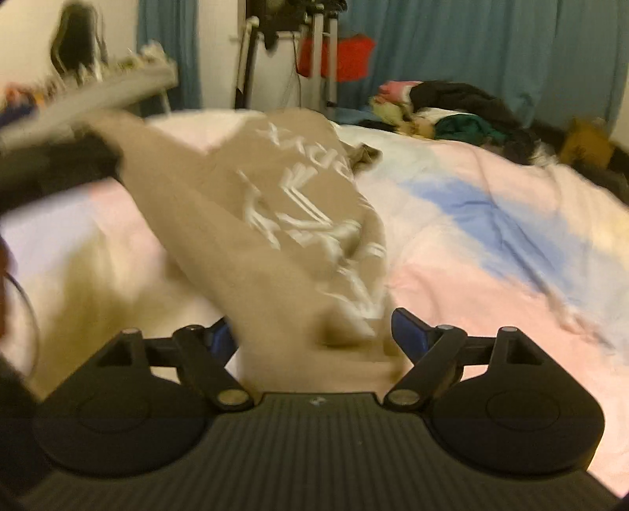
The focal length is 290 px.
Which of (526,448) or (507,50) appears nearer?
(526,448)

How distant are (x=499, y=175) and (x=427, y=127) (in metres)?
0.689

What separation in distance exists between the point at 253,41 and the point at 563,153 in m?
1.578

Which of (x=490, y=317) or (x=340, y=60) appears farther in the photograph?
(x=340, y=60)

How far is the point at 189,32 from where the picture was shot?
124.5cm

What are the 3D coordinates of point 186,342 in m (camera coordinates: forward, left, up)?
(0.080, 0.041, -0.029)

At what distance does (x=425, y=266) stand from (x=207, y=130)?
435mm

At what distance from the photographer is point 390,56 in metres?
1.198

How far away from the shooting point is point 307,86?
1.073 meters

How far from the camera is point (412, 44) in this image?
1.137 m

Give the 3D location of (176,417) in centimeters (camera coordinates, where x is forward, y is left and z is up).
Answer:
(4.6, 2.9, -3.4)

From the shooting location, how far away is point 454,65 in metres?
1.157

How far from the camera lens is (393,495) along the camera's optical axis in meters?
0.033

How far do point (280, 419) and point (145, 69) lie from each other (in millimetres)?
1679

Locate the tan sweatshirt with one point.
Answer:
[283,220]

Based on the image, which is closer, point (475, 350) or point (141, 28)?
point (475, 350)

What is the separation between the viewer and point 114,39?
1066 mm

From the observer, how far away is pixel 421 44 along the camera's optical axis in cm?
112.5
